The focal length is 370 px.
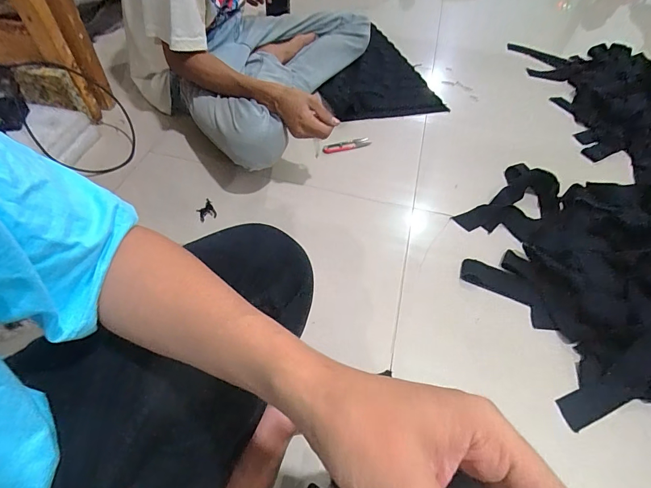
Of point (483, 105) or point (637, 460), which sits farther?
point (483, 105)

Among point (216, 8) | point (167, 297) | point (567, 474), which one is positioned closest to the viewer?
point (167, 297)

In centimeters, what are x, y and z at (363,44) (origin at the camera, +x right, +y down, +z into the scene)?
(11.2, -58.4, 108.8)

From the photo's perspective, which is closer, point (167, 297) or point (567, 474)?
point (167, 297)

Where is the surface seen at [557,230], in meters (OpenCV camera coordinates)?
(0.450, -0.027, 0.721)

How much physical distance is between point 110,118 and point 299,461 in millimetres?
809

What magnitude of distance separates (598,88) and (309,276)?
107.0cm

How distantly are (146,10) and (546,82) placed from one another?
1109 millimetres

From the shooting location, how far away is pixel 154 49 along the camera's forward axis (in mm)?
742

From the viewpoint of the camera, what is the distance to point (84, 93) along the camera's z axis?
0.795 metres

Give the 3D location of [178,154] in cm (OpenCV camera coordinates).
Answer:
(-32.1, -19.7, 81.3)

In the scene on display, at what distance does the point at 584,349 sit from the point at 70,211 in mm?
703

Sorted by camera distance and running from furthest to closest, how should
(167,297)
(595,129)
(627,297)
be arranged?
(595,129)
(627,297)
(167,297)

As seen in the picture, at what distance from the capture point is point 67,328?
0.291m

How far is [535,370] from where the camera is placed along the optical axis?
0.576m

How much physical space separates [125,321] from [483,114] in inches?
39.64

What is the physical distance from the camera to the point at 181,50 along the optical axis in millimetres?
666

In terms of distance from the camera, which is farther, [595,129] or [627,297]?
[595,129]

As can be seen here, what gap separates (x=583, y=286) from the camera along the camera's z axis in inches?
24.56

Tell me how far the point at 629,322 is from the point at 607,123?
24.40 inches

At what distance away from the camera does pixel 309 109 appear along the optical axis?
65.5 centimetres

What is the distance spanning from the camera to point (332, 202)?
77.8 cm

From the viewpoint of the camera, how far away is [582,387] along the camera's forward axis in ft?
1.836
